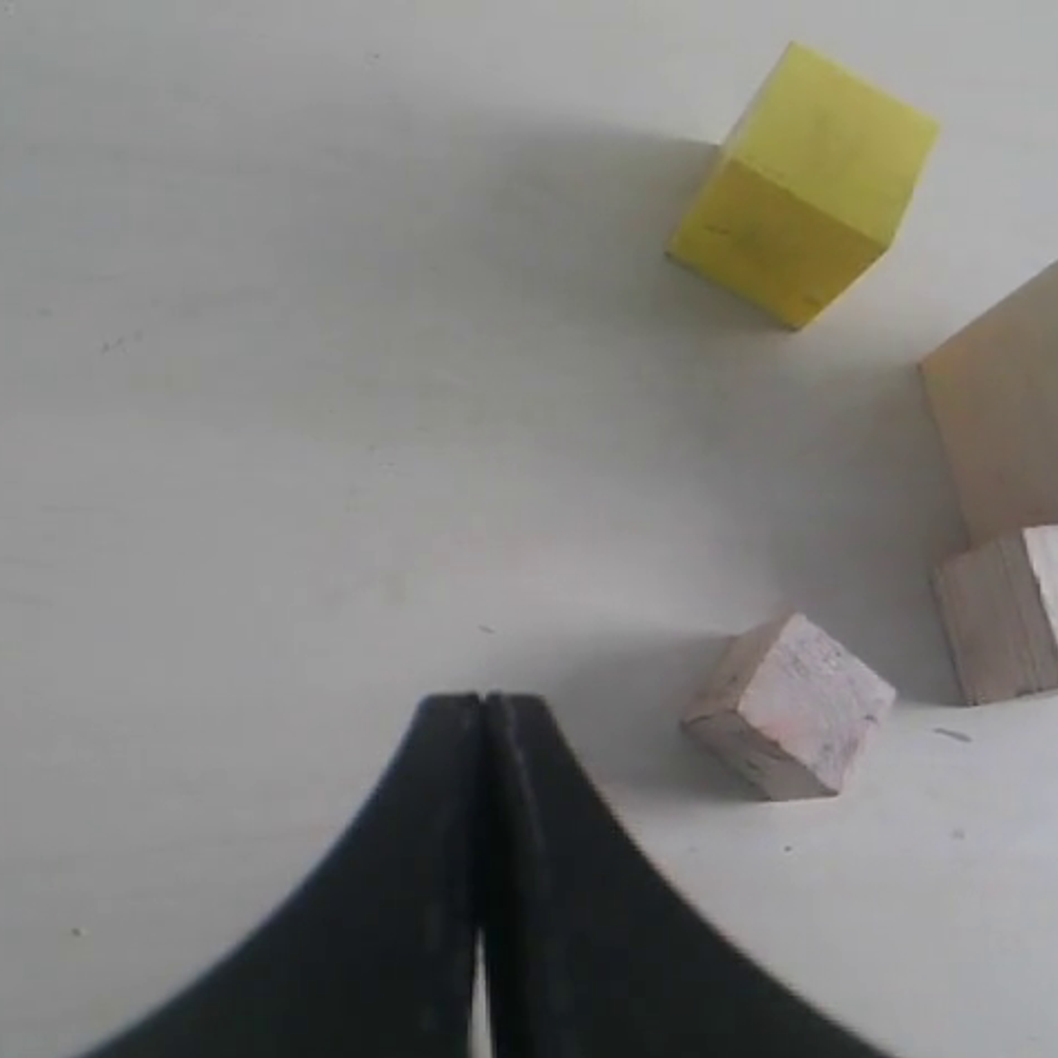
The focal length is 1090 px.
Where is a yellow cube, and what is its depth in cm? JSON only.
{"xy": [805, 199], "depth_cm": 36.2}
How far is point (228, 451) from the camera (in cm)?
35.2
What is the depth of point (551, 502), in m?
0.37
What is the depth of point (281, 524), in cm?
34.8
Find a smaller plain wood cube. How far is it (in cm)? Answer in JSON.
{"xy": [789, 707], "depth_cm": 32.4}
